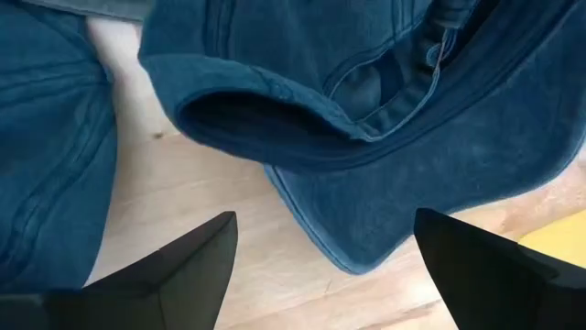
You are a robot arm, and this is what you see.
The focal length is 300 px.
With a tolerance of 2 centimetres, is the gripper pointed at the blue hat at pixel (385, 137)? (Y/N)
N
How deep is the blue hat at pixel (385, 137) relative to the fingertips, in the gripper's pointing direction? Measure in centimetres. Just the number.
6.5
